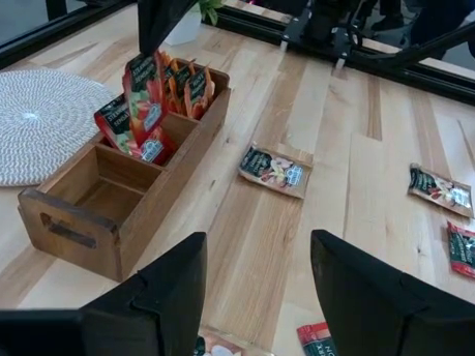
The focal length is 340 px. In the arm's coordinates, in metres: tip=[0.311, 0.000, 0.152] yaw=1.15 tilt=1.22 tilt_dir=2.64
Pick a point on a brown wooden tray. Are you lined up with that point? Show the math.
Brown wooden tray: at (121, 181)
Where the gripper would land if lowered straight down: below the picture
Gap right in the picture ≈ -0.086 m
Gap up in the picture ≈ 0.168 m
Picture right, in the arm's axes = (cos(yaw), sin(yaw)) = (cos(1.15), sin(1.15)) = (0.408, 0.913)
Picture up, in the arm's axes = (-sin(yaw), cos(yaw)) = (-0.913, 0.408)
Move = gap right * picture right + gap up * picture up = -0.086 * (0.408, 0.913) + 0.168 * (-0.913, 0.408) = (-0.188, -0.010) m
Goal = tip + move = (0.311, 0.000) + (-0.188, -0.010) = (0.123, -0.010) m
Length of the move = sqrt((-0.188)^2 + (-0.010)^2) = 0.188 m
Lined up (within 0.02 m)? 0.188 >= 0.02, so no
